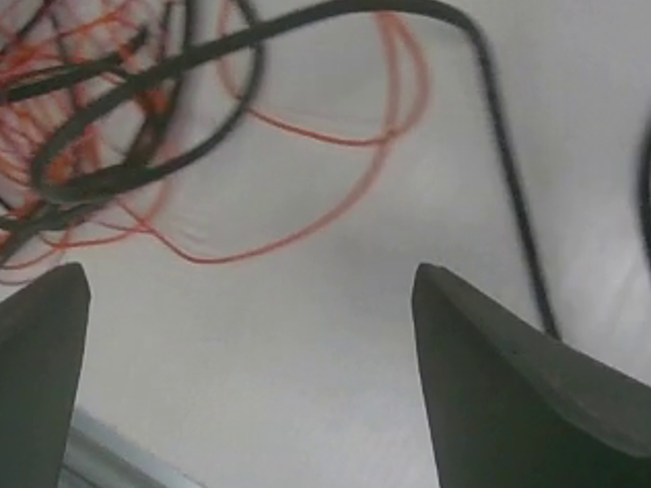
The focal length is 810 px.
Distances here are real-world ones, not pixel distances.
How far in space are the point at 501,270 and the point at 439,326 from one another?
0.167 metres

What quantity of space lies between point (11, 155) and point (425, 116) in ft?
0.572

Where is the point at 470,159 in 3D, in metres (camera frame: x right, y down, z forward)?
(0.052, -0.031, 0.294)

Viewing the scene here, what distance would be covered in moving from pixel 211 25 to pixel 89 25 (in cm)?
5.3

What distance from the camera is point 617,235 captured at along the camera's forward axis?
285mm

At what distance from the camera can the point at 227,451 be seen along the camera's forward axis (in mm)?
323

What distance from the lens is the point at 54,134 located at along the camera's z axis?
12.58 inches

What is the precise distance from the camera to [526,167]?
290mm

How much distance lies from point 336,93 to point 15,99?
13.4 cm

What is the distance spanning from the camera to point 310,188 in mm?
307

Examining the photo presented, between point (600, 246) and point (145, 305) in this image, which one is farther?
point (145, 305)

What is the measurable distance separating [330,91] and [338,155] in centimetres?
2.4

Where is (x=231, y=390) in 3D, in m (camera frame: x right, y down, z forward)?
(-0.038, 0.058, 0.320)

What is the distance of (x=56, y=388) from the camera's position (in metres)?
0.129

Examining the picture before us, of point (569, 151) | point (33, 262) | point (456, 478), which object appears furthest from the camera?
point (33, 262)

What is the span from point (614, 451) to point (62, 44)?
302mm

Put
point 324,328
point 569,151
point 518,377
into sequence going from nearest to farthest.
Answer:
point 518,377 → point 569,151 → point 324,328

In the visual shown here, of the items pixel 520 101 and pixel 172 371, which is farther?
pixel 172 371

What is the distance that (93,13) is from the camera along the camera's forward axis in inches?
12.59

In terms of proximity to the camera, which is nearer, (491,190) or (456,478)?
(456,478)

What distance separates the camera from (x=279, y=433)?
317 mm

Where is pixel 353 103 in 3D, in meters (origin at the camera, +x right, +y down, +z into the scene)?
(0.010, -0.053, 0.301)

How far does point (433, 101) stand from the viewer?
0.967ft
